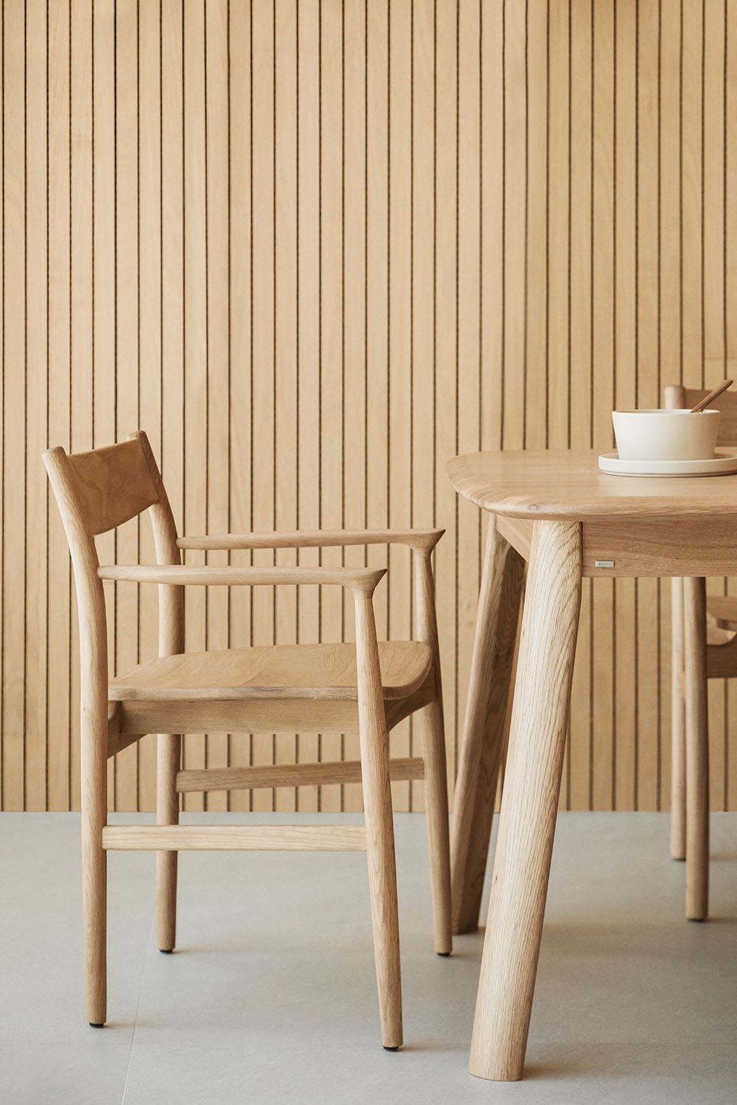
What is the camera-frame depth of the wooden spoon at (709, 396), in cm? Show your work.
Edges: (693, 413), (730, 379)
Physical span parallel to the image plane ≈ 6.7 cm
Span in the image = √((730 − 693)² + (413 − 379)²) = 50 px
Focal length ≈ 2860 px
Depth = focal length × physical span ÷ span in the image = 2860 × 6.7 ÷ 50 = 383.2 cm
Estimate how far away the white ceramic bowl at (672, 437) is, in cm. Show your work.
Edges: (614, 434), (717, 434)
Physical span parallel to the image plane ≈ 13.3 cm
Span in the image = 717 − 614 = 103 px
Depth = focal length × physical span ÷ span in the image = 2860 × 13.3 ÷ 103 = 369.3 cm
